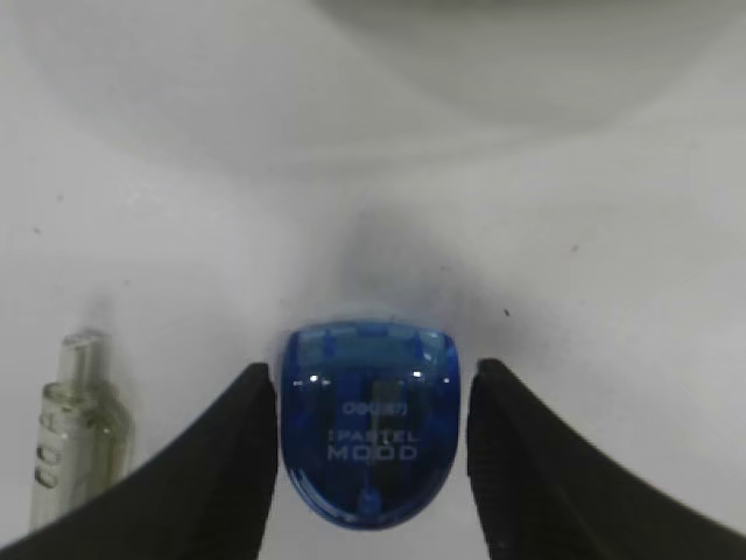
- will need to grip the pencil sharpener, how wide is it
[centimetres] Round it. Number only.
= 4
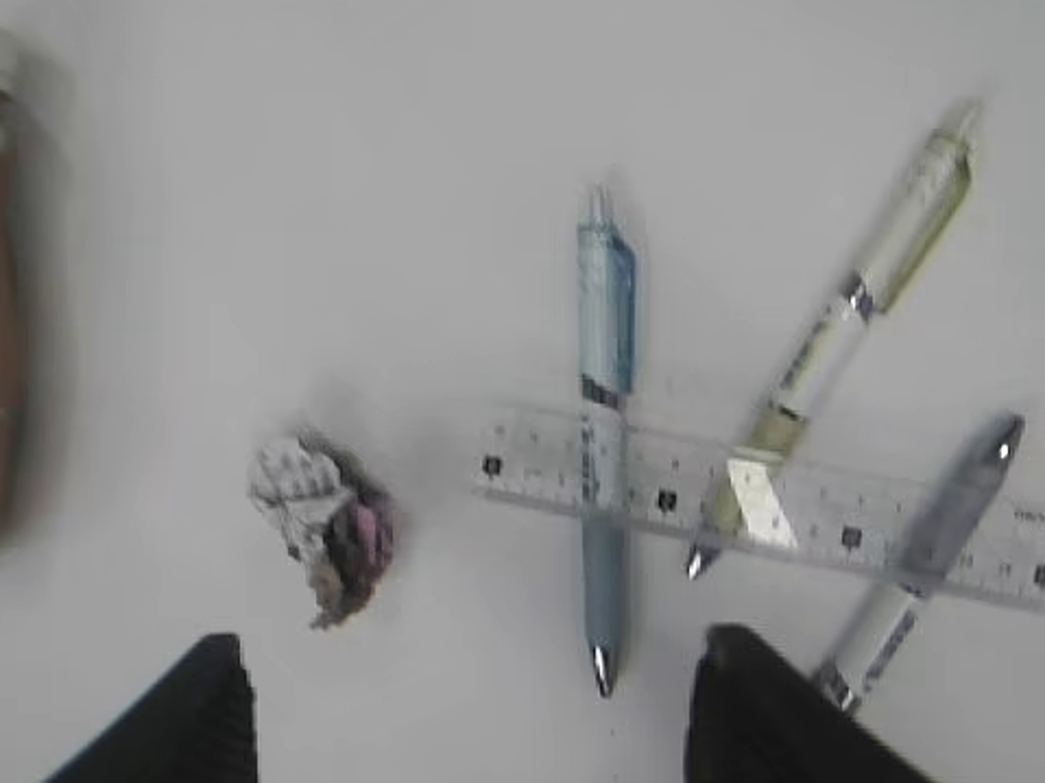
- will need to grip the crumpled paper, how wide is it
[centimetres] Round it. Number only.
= 3
